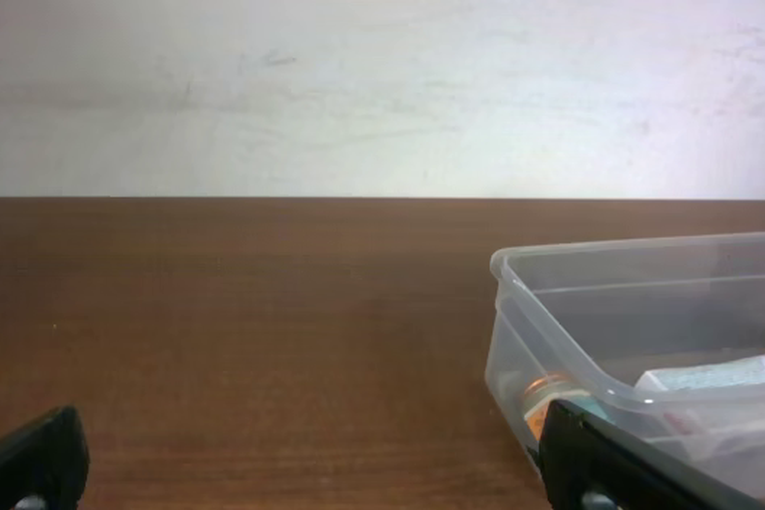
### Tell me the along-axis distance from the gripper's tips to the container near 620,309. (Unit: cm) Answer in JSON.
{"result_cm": 21.5}

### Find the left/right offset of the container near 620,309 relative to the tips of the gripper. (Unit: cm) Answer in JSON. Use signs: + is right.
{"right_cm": 21.7}

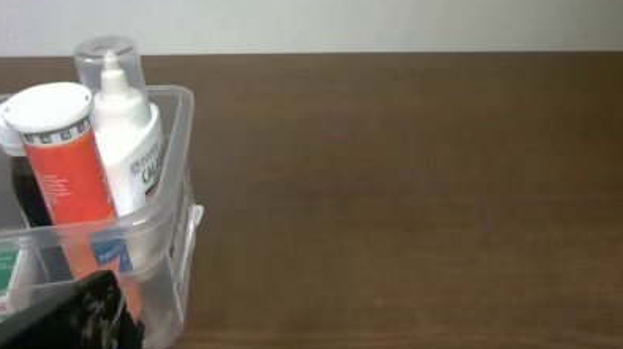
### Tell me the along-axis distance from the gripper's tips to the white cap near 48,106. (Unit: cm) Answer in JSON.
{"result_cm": 12.6}

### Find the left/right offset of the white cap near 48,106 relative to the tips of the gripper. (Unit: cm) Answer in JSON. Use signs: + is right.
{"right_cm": -13.7}

